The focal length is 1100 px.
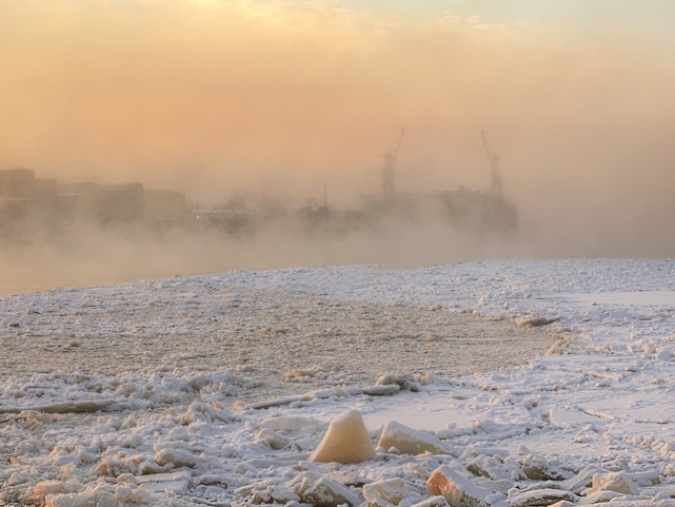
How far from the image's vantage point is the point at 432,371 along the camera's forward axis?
37.1 feet

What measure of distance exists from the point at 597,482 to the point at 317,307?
47.5 ft

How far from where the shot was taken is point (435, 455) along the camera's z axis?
682 centimetres

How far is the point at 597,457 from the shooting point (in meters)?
6.96

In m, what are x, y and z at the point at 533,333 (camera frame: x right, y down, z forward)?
(2.65, 1.13, 15.49)

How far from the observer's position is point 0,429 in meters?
7.89

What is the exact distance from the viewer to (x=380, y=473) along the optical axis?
6.40 metres

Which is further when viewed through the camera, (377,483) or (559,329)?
(559,329)

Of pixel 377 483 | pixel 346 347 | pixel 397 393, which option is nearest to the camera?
pixel 377 483

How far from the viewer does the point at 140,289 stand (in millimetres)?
23847

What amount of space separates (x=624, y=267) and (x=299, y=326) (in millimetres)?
16191

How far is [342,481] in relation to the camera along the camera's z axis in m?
6.38

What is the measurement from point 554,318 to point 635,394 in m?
7.71

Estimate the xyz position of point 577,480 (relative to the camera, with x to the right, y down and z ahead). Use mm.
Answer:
(1353, 1303, 6395)

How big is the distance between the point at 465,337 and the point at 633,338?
2.25m

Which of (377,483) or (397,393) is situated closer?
(377,483)

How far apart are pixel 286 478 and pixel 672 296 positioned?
15.7 meters

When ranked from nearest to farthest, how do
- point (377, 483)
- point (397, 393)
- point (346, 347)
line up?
point (377, 483) → point (397, 393) → point (346, 347)

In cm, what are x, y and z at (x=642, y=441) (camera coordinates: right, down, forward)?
(196, 123, 734)

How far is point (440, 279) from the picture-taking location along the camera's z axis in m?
26.5

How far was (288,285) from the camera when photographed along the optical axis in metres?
25.7

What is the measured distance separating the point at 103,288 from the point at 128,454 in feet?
57.6
